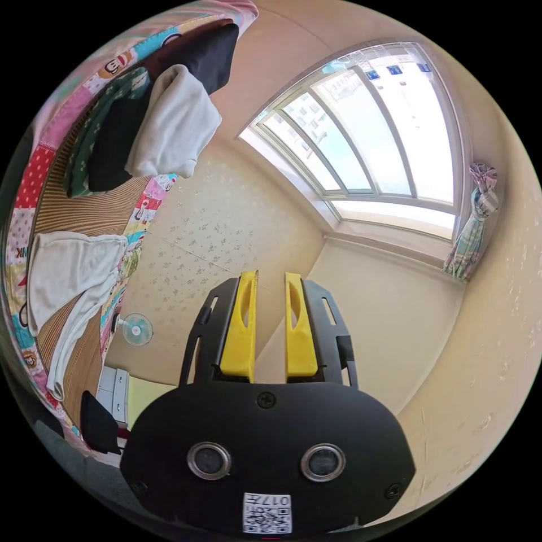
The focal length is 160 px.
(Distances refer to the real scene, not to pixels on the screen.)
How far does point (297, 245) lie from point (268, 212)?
3.148ft

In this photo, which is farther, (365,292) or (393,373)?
(365,292)

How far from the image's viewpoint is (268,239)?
2803mm

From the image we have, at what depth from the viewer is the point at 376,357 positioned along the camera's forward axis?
6.718ft

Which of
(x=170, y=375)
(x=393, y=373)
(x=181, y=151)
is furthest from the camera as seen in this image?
(x=170, y=375)

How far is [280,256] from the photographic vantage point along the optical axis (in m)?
3.065

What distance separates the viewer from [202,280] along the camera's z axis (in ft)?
7.787

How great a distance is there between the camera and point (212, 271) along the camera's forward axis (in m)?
2.420

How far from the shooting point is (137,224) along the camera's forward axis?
1.186 metres

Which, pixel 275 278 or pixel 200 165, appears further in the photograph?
pixel 275 278

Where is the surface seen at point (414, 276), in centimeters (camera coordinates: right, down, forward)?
(236.2, 1.4, 205.3)

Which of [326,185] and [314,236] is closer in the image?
[326,185]

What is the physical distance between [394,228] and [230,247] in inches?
113.54

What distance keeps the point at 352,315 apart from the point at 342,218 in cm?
201.5

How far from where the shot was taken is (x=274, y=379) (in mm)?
3149

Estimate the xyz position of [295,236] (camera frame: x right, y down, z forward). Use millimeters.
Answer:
(417, -778, 3121)

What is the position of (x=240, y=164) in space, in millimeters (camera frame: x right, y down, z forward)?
(-531, -1727, 2090)

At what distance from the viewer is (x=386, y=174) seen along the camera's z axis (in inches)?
56.05

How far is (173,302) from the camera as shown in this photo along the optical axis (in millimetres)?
2183

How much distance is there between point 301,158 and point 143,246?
266.2 centimetres

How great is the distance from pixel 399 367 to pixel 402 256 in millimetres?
1877

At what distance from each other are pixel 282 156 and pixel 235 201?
1009 millimetres

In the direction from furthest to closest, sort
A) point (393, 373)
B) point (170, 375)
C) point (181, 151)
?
point (170, 375)
point (393, 373)
point (181, 151)
